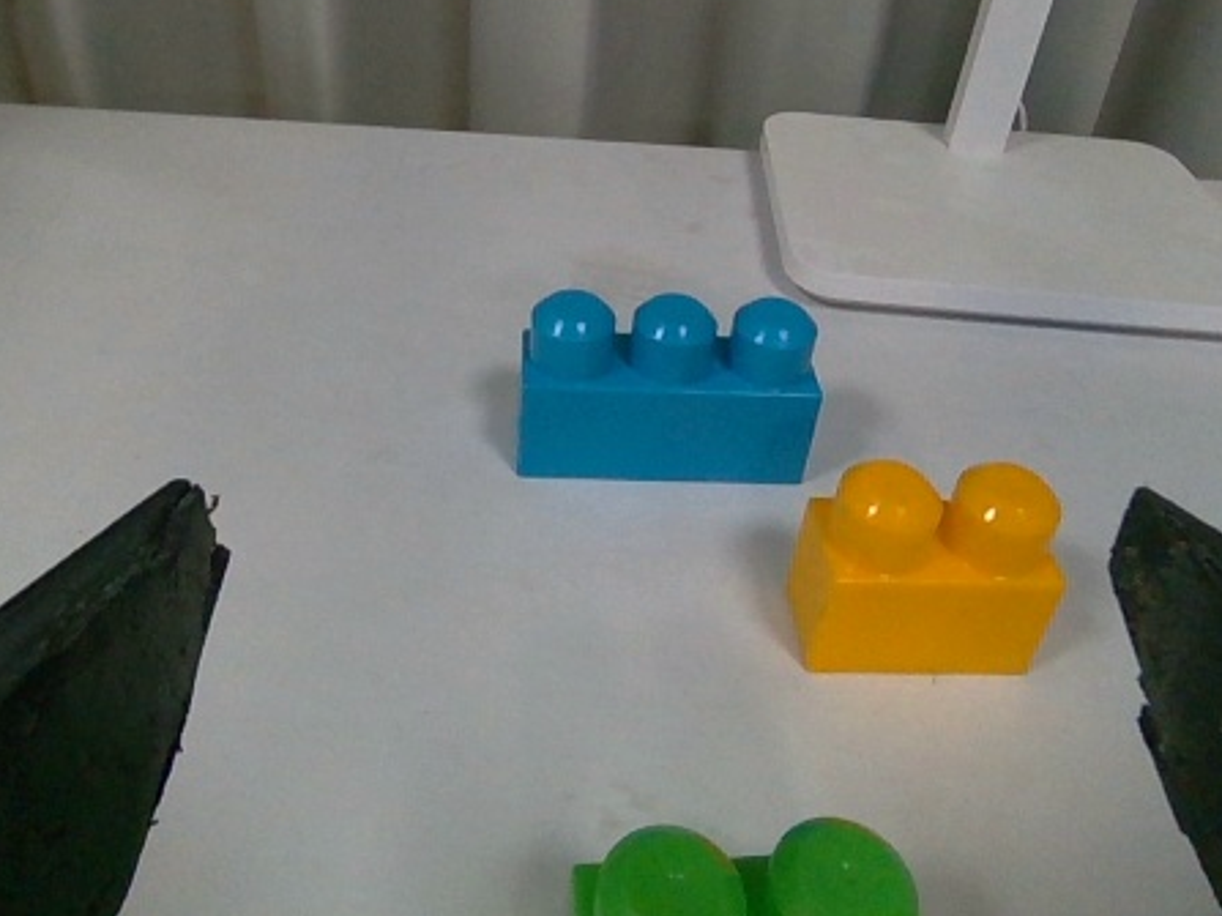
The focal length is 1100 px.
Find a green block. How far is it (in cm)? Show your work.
Position in the image: (835, 892)
Edges: (572, 890), (914, 890)
Size in pixels = 914 − 572 = 342 px
Real size ≈ 6.5 cm
Depth = focal length × real size ÷ size in pixels = 1100 × 6.5 ÷ 342 = 20.9 cm
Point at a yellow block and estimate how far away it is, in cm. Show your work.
Position in the image: (914, 581)
Edges: (791, 567), (1059, 567)
Size in pixels = 1059 − 791 = 268 px
Real size ≈ 7.0 cm
Depth = focal length × real size ÷ size in pixels = 1100 × 7.0 ÷ 268 = 28.7 cm
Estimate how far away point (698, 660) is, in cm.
30.4
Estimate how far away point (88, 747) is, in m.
0.078
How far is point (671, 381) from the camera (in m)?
0.342
